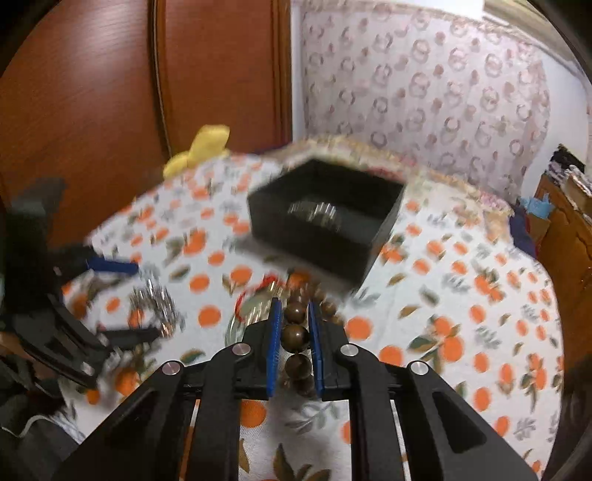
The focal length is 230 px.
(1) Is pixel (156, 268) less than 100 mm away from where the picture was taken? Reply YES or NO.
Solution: NO.
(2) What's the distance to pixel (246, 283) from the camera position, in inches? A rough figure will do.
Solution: The depth is 8 in.
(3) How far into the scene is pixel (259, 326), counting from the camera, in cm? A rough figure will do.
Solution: Estimated at 9 cm.
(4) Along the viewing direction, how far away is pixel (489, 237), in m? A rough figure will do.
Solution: Around 0.25 m.
